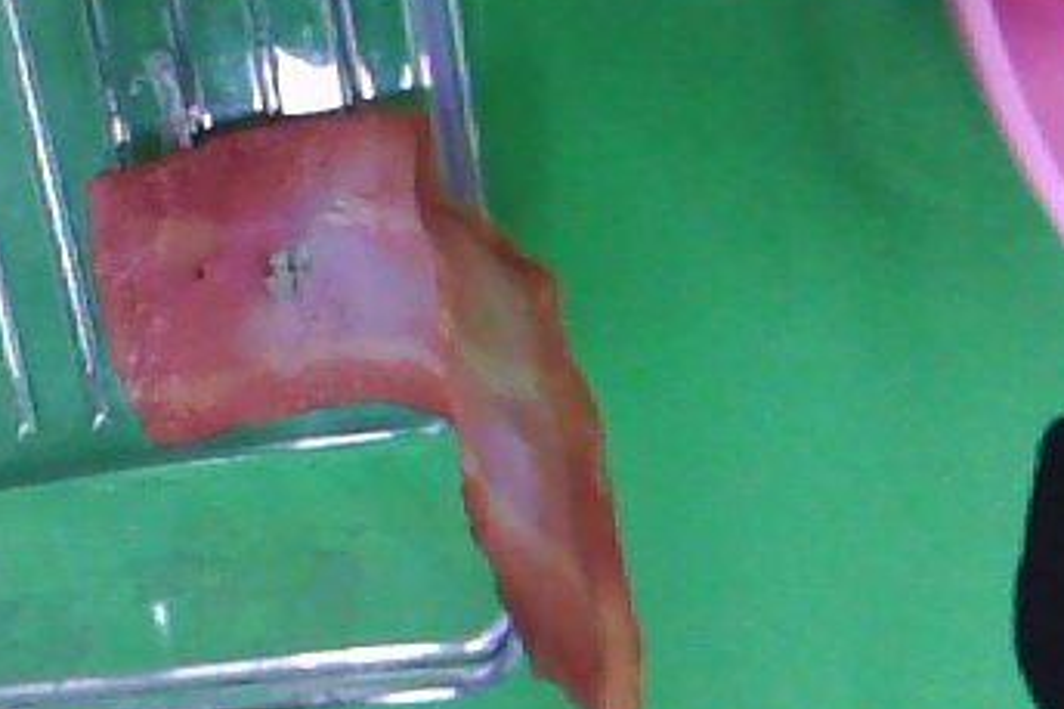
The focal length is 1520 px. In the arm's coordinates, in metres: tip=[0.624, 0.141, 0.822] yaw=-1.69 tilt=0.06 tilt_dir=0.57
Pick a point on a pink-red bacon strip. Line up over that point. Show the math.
Pink-red bacon strip: at (286, 267)
Where the gripper would land: (423, 171)
Gap right in the image ≈ -0.019 m
Gap up in the image ≈ -0.015 m
Image right, in the arm's axes = (cos(yaw), sin(yaw)) = (cos(-1.69), sin(-1.69)) = (-0.119, -0.993)
Image up, in the arm's axes = (-sin(yaw), cos(yaw)) = (0.993, -0.119)
Move = gap right · image right + gap up · image up = -0.019 · (-0.119, -0.993) + (-0.015) · (0.993, -0.119) = (-0.013, 0.021) m
New position = tip + move = (0.624, 0.141) + (-0.013, 0.021) = (0.611, 0.162) m
Length of the move = √((-0.013)² + 0.021²) = 0.025 m
Lined up before the move (within 0.02 m)? 0.025 ≥ 0.02, so no
